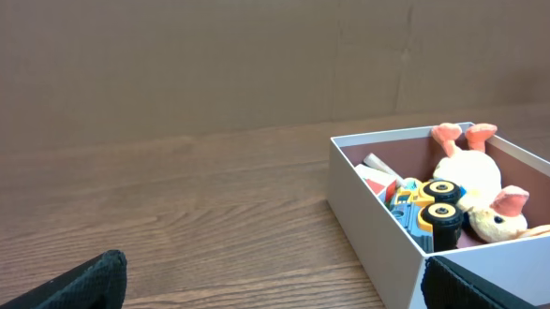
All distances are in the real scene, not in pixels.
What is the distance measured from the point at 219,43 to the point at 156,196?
28.4 cm

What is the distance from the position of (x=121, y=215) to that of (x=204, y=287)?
170 mm

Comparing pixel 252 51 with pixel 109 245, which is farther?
pixel 252 51

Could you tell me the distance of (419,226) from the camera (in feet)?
0.922

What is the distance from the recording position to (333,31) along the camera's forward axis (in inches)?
22.00

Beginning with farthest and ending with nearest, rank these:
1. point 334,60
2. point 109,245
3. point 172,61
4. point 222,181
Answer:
point 334,60, point 172,61, point 222,181, point 109,245

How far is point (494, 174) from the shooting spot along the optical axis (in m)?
0.333

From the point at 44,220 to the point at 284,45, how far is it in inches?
17.90

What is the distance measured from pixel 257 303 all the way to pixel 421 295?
0.138 meters

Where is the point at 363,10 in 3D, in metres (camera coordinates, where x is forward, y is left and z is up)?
(0.551, -0.160, 0.261)

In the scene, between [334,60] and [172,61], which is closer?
[172,61]

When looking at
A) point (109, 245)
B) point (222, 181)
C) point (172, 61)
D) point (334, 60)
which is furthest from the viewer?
point (334, 60)

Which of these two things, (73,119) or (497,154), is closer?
(497,154)

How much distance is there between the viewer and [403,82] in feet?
2.076

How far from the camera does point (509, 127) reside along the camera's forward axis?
23.01 inches

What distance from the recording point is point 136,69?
1.744 feet

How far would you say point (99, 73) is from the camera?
52.5 centimetres

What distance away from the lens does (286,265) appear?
31.1 cm

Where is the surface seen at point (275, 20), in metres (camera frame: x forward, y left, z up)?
(0.533, -0.002, 0.235)

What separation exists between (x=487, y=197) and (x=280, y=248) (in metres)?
0.229

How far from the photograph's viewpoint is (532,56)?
0.654m

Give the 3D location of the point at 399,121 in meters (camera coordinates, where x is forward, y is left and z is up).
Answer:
(0.631, -0.259, 0.069)

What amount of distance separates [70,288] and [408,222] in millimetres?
280
